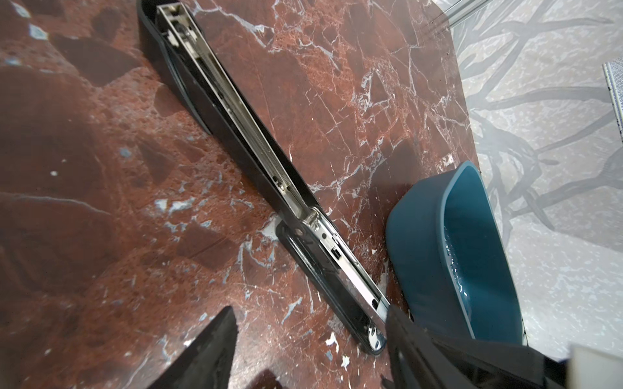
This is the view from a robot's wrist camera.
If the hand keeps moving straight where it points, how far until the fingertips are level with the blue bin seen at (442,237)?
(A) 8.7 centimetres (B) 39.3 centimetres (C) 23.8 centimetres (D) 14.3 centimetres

A

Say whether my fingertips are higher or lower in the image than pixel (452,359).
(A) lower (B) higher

B

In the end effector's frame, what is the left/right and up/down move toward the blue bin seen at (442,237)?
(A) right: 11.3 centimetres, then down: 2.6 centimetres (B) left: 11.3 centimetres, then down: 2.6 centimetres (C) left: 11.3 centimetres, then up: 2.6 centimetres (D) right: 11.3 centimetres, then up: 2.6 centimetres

A

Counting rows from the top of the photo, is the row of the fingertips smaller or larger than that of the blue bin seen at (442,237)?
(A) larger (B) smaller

A

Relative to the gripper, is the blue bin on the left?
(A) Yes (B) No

B

